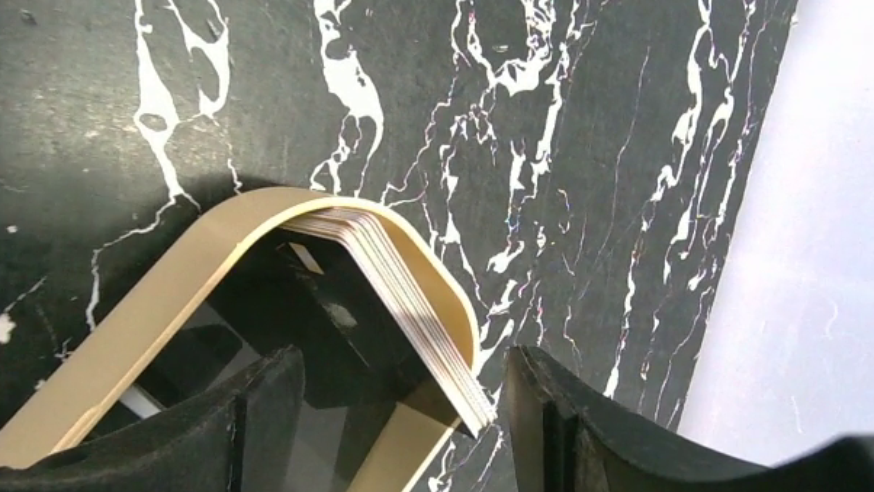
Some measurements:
### Need the left-right offset of the tan tray located at (87, 385) wrt the fingertips. Measure in cm. Answer in a sentence.
Centering the tool tip on the tan tray located at (87, 385) calls for a sideways translation of 7.1 centimetres to the left.

